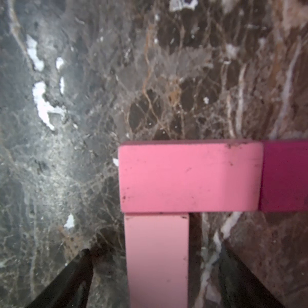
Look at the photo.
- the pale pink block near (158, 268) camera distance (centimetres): 8.3
